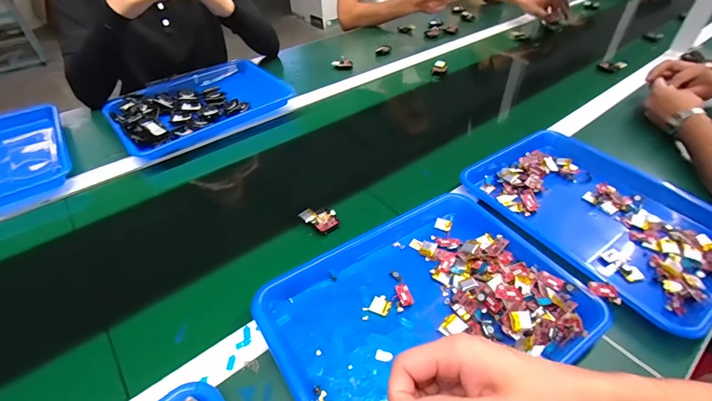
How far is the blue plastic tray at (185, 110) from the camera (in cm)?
78.5
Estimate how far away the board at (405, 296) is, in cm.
43.5
